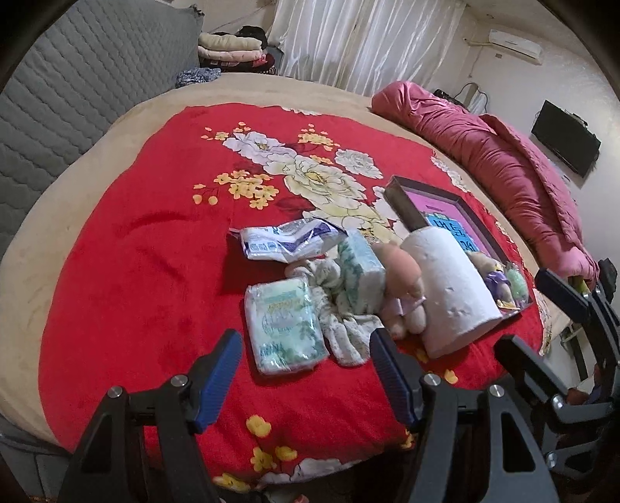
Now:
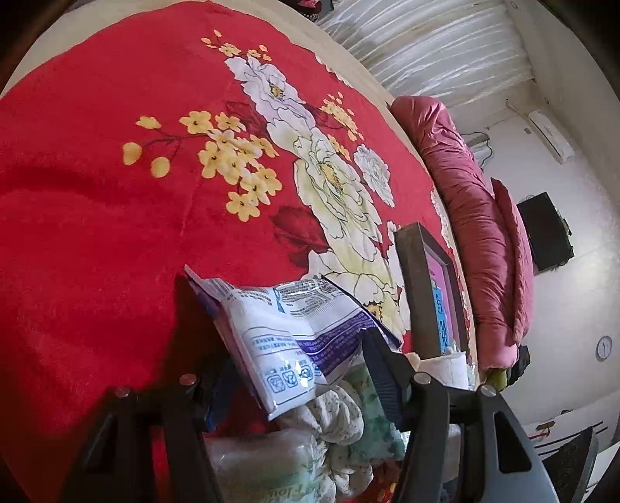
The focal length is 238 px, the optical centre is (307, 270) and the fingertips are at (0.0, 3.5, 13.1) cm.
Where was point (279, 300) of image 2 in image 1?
[276, 230]
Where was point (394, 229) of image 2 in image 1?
[382, 190]
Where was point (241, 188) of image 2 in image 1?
[255, 197]
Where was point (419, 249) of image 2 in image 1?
[400, 193]
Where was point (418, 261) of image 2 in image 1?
[403, 200]
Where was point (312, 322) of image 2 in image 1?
[295, 235]
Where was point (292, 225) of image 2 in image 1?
[289, 204]
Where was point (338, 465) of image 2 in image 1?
[342, 308]
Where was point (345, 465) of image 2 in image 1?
[347, 309]
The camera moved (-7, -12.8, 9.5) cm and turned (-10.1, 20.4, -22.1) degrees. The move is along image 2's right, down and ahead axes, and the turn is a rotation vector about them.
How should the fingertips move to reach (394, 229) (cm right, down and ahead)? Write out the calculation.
Same point in image 1: (382, 190)
Lens distortion: too large to triangulate
Depth ≈ 32.1 cm
Right of the camera ≈ 12.4 cm
Down from the camera ≈ -5.8 cm
Offset = (right, down, depth) − fingertips = (12.4, -5.8, 32.1) − (0.0, 3.5, 13.1) = (12.4, -9.3, 19.0) cm
Is that point where the fingertips would close? no
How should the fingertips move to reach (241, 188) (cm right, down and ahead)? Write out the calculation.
Same point in image 1: (255, 197)
Lens distortion: small
With the camera's turn undone = (255, 197) rotated by (10.1, -20.4, 22.1) degrees = (198, 98)
Disparity in y = 98 − 188 = -90 px
Pixels from centre = 98 − 270 = -172 px
Depth = (focal length × move down − pixels from centre × move ahead) / disparity = (238 × (-12.8) − (-172) × 9.5) / (-90) = (-3046.4 − (-1634)) / (-90) = -1412.4 / (-90) = 15.7 cm
Right of the camera ≈ -4.7 cm
Down from the camera ≈ -5.9 cm
Offset = (right, down, depth) − fingertips = (-4.7, -5.9, 15.7) − (0.0, 3.5, 13.1) = (-4.7, -9.4, 2.6) cm
Is that point where the fingertips would close? no
